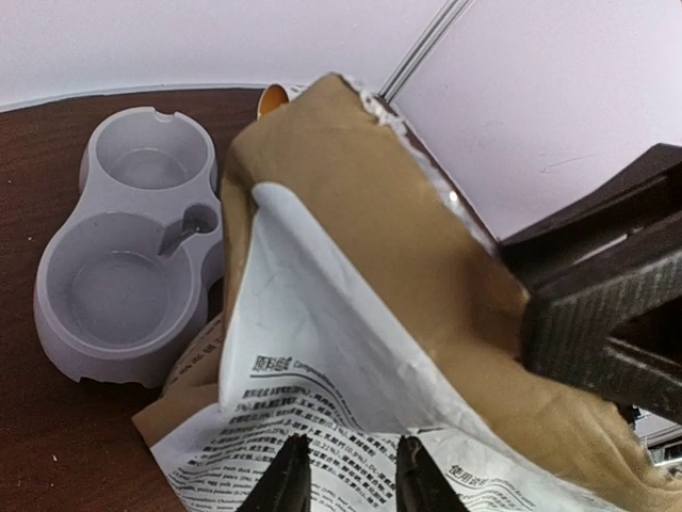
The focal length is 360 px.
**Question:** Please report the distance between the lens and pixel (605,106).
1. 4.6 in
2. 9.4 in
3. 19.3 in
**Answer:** 3. 19.3 in

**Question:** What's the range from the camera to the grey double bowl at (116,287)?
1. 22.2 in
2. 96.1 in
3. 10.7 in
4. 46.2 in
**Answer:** 3. 10.7 in

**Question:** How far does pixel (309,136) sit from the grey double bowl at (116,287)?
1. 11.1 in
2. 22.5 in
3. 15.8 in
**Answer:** 1. 11.1 in

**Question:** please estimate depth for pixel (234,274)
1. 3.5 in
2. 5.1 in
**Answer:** 1. 3.5 in

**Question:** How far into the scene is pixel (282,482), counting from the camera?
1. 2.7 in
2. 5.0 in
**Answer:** 1. 2.7 in

